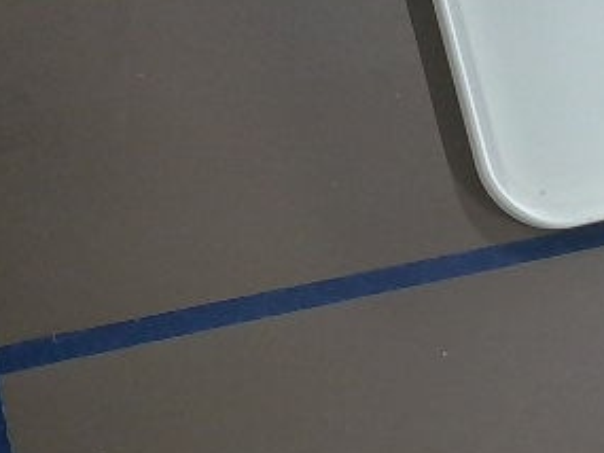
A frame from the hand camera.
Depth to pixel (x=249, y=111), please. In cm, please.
39.4cm.
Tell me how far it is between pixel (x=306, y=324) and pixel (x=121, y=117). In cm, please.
10.4cm.
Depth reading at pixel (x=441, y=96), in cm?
41.4cm.
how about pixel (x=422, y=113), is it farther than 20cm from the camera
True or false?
True.
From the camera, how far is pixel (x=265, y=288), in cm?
38.0cm.
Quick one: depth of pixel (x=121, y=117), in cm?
38.2cm.
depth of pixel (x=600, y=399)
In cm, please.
40.2cm.
